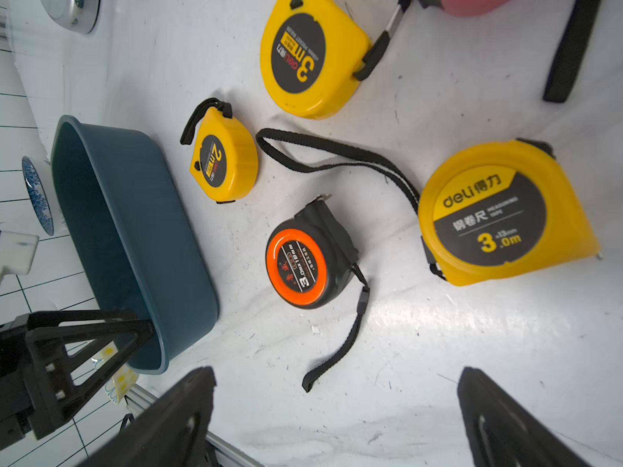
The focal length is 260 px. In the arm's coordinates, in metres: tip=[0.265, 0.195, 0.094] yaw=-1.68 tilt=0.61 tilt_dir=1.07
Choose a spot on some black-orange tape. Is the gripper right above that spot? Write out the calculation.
Black-orange tape: pixel (308, 267)
Where the gripper would land: (410, 294)
Gap right in the picture: about -0.050 m
Gap up in the picture: about 0.018 m
Picture right, in the arm's axes = (cos(yaw), sin(yaw)) = (cos(-1.68), sin(-1.68)) = (-0.109, -0.994)
Picture up, in the arm's axes = (-sin(yaw), cos(yaw)) = (0.994, -0.109)
Move = gap right * picture right + gap up * picture up = -0.050 * (-0.109, -0.994) + 0.018 * (0.994, -0.109) = (0.023, 0.048) m
Target = tip + move = (0.265, 0.195) + (0.023, 0.048) = (0.288, 0.243) m
Length of the move = sqrt(0.023^2 + 0.048^2) = 0.053 m
Lined up (within 0.02 m)? 0.053 >= 0.02, so no
